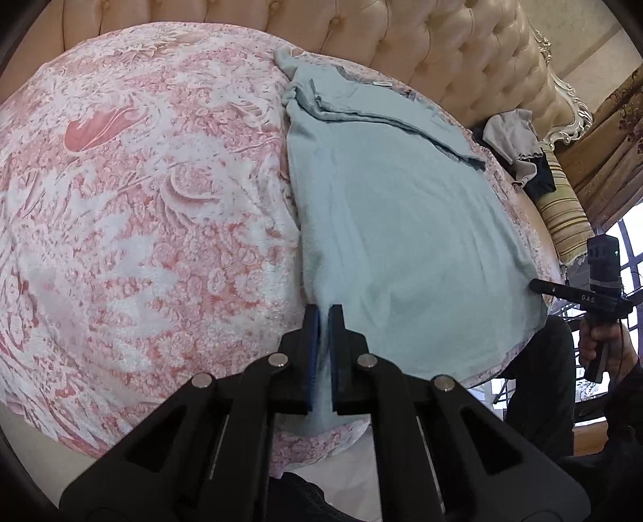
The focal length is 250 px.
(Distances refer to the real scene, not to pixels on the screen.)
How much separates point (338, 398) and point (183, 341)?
0.081m

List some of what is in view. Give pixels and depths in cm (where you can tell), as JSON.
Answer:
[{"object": "pink floral bedspread", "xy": [152, 209], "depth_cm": 11.8}, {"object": "striped cushion", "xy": [563, 217]}, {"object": "tufted beige headboard", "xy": [402, 44]}, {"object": "light blue T-shirt", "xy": [398, 225], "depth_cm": 20.3}]

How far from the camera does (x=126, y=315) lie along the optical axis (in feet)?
0.307

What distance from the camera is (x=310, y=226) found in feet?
0.497

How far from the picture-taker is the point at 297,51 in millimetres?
315

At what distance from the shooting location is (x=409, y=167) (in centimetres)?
25.7

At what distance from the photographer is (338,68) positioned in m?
0.331

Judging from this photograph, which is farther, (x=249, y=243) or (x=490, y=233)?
(x=490, y=233)

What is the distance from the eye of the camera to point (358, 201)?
20.1cm

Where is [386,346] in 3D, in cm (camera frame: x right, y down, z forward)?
(4.3, 6.0, 15.5)

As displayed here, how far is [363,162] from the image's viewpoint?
0.232 meters

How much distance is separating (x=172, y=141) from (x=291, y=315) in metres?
0.146

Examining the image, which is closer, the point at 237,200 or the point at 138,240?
the point at 138,240

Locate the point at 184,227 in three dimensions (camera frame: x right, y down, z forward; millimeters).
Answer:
(-78, -16, 124)

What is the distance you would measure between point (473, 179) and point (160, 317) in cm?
41.4

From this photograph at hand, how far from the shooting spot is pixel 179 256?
117 mm

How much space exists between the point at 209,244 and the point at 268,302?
0.046 meters

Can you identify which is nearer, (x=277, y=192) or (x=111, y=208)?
(x=111, y=208)
